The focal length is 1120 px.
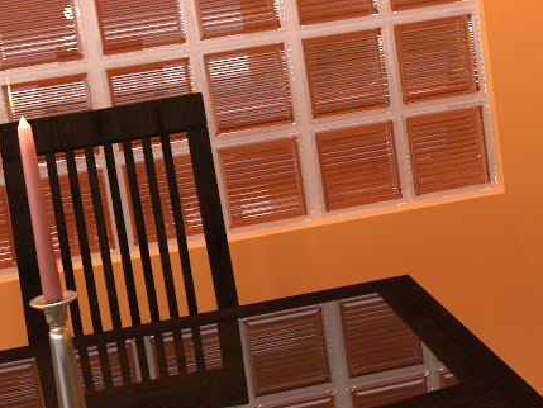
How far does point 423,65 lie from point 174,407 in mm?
1202

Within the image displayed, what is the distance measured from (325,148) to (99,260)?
46 centimetres

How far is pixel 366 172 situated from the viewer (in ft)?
6.94

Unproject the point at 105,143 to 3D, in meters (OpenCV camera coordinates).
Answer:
(-0.23, -0.08, 1.53)

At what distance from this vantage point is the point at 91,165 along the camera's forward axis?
1525mm

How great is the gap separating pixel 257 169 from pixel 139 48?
310 mm

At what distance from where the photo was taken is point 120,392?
110 centimetres

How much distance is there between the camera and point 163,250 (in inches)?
60.5

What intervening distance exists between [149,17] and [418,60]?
0.51 meters

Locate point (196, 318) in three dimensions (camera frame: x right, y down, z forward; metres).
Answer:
(-0.08, 0.13, 1.29)

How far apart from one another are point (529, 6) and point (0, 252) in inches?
42.3

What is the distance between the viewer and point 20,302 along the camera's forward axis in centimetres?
204

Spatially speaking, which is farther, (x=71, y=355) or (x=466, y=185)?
(x=466, y=185)

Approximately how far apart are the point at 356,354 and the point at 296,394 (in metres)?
0.10

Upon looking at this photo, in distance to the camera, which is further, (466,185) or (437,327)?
(466,185)

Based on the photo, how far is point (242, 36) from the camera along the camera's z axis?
6.63 ft

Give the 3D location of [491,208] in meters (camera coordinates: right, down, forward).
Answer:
(0.42, 0.01, 2.15)

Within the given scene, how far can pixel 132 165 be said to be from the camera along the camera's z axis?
5.02ft

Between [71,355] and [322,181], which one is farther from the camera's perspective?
[322,181]

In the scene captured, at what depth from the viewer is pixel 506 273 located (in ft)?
7.13

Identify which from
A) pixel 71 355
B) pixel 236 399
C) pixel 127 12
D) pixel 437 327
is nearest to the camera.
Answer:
pixel 71 355

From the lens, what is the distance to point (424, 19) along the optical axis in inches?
81.4

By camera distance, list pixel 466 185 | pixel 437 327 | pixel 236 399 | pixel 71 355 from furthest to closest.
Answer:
1. pixel 466 185
2. pixel 437 327
3. pixel 236 399
4. pixel 71 355
